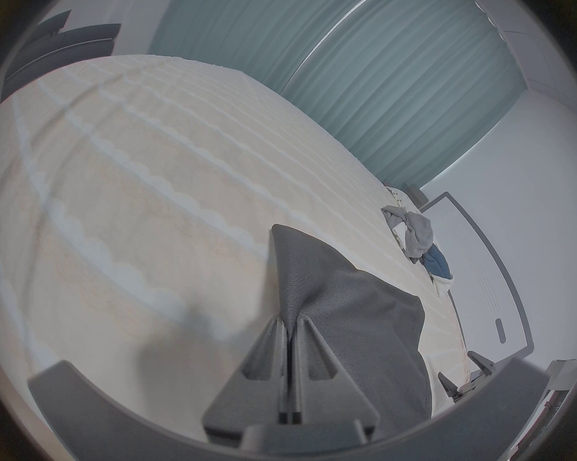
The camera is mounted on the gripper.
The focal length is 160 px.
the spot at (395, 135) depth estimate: 119.8 cm.
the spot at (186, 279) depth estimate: 9.4 cm.
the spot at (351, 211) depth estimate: 34.5 cm.
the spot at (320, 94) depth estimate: 109.9 cm.
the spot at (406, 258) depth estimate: 45.6 cm.
